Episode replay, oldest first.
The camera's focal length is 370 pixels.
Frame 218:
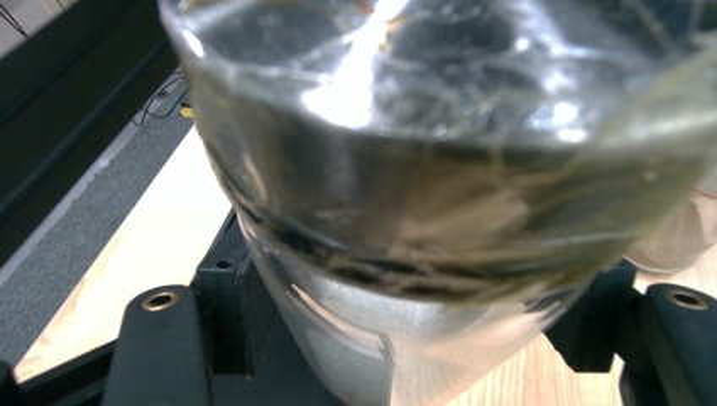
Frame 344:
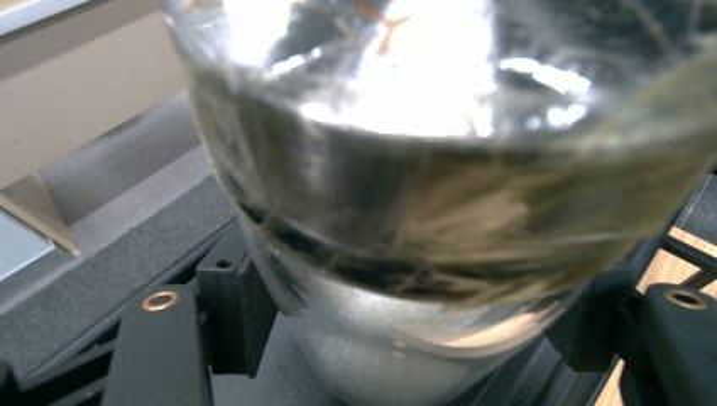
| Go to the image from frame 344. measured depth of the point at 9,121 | 1046 millimetres. |
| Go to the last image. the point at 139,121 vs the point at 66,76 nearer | The point at 66,76. |
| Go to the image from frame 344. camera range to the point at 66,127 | 1124 millimetres. |
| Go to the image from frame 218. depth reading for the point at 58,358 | 309 millimetres. |
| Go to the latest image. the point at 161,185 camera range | 1492 millimetres. |
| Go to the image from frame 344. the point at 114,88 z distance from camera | 1134 millimetres. |
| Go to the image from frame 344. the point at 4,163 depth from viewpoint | 1097 millimetres. |
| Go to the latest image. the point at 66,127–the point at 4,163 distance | 201 millimetres. |
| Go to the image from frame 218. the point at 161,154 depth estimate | 1473 millimetres. |
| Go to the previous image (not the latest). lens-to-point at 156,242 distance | 374 millimetres. |
